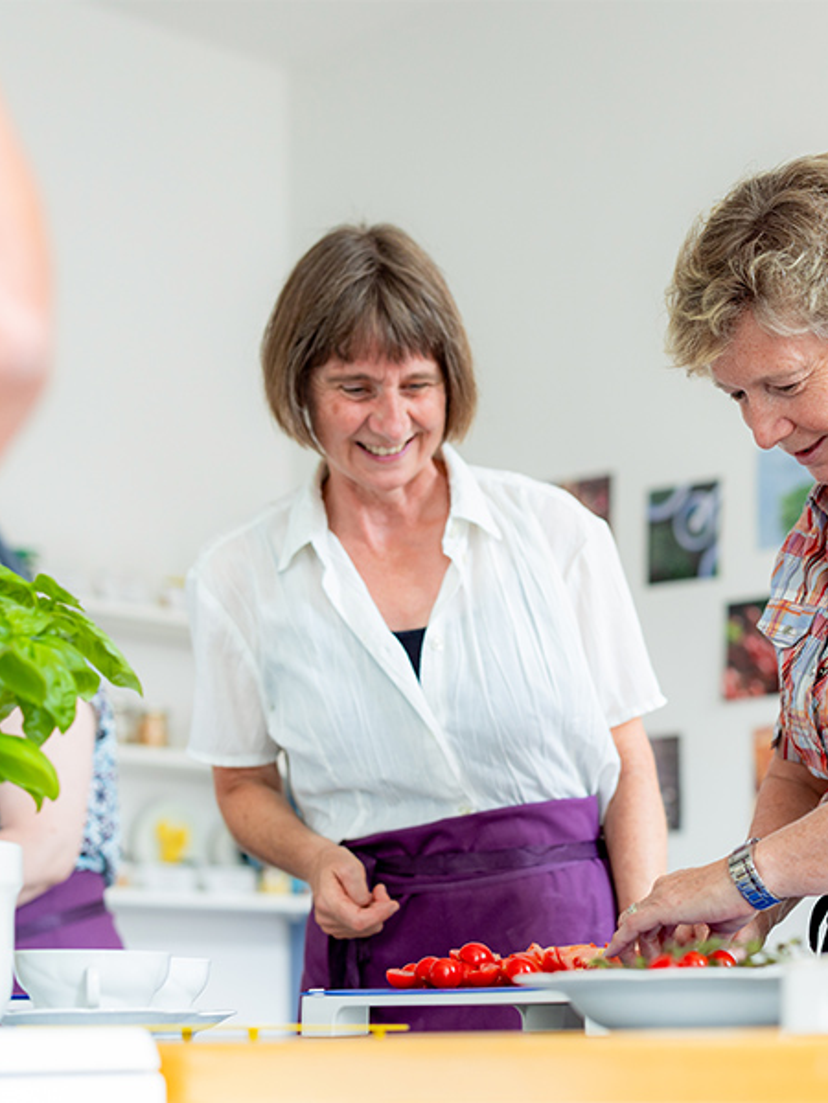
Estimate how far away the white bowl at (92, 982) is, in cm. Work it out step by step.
Edge pixels: (16, 976), (167, 976)
Real size ≈ 11.2 cm
Apparent size = 167 − 16 = 151 px
Focal length ≈ 1760 px
Depth = focal length × real size / apparent size = 1760 × 11.2 / 151 = 130.5 cm
